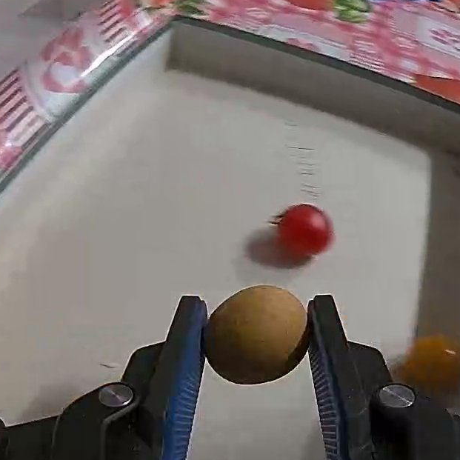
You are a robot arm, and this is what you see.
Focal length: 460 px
(1) Which one is closer up, the small brown round fruit near (257,334) or the small orange fruit near (435,360)? Use a full sentence.
Solution: Checking the small brown round fruit near (257,334) against the small orange fruit near (435,360), the one with less depth is the small brown round fruit.
(2) Which one is closer up, the shallow white tray or the red cherry tomato? Use a full sentence.
Solution: Checking the shallow white tray against the red cherry tomato, the one with less depth is the red cherry tomato.
(3) Looking at the red cherry tomato, how wide is it? Use a full sentence.
Solution: Side to side, the width of the red cherry tomato is about 2.5 cm.
